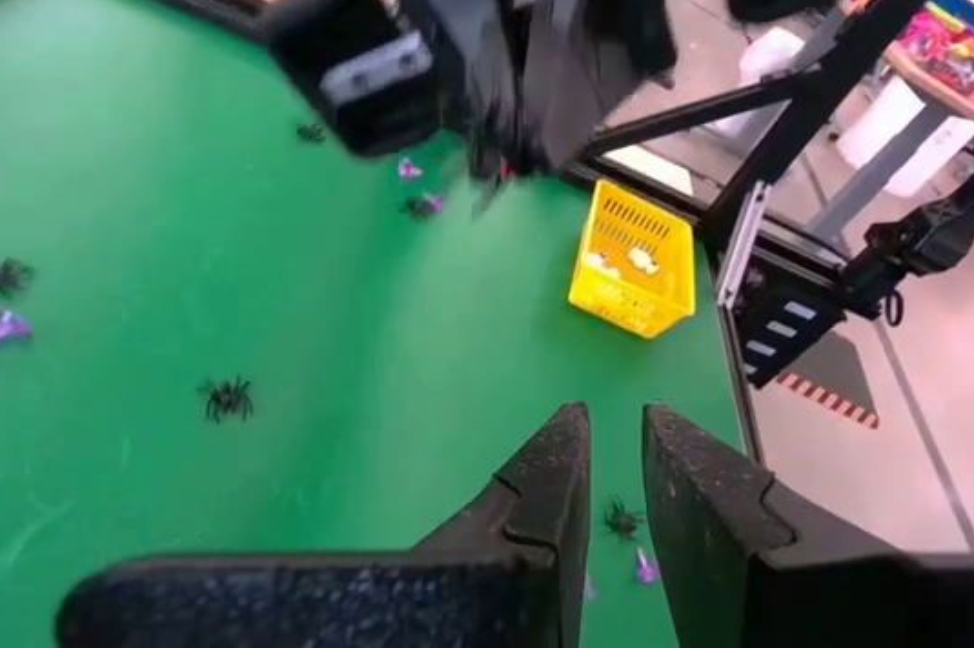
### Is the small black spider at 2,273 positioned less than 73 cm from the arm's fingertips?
yep

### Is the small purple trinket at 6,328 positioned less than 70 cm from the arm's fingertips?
yep

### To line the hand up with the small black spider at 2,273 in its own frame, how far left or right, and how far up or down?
left 33.4 cm, down 3.1 cm

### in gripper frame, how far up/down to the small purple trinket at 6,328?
down 5.5 cm

